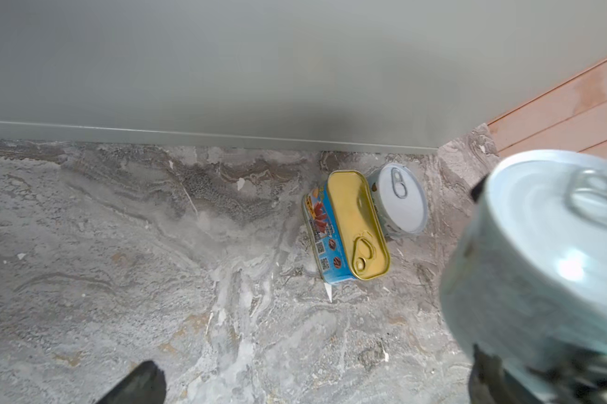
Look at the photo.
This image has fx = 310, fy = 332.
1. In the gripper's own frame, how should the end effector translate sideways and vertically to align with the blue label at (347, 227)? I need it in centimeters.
Right 3.5 cm, down 6.8 cm.
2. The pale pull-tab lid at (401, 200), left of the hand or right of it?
Right.
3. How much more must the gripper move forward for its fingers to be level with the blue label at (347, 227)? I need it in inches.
7.4 in.
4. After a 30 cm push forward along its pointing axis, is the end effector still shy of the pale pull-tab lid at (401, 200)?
No.
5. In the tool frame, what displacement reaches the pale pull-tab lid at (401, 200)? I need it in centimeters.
Right 9.6 cm, down 6.6 cm, forward 23.2 cm.
